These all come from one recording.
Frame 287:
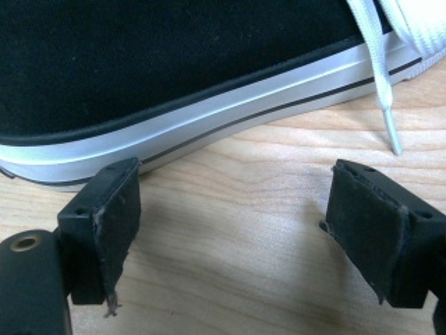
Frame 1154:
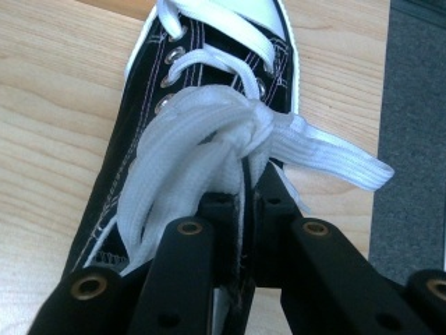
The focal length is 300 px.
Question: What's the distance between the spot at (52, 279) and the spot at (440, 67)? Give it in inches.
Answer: 53.7

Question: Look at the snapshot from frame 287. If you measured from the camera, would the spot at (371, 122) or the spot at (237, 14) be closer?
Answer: spot at (237, 14)

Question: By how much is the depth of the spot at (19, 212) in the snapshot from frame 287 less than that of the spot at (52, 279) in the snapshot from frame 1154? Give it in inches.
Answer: 1.4

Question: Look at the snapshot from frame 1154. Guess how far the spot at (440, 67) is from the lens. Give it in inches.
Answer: 44.2

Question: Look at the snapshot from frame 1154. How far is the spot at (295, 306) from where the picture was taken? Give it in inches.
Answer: 2.9

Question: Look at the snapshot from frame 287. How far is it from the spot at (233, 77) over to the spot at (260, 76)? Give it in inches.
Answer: 0.4

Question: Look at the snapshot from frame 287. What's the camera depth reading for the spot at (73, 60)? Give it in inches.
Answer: 2.9

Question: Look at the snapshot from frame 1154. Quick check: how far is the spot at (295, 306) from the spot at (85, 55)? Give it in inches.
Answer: 6.7

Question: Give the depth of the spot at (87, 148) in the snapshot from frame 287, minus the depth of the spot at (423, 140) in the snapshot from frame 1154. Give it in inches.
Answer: -36.7

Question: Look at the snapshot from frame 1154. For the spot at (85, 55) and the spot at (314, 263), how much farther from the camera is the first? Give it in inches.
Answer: 4.4

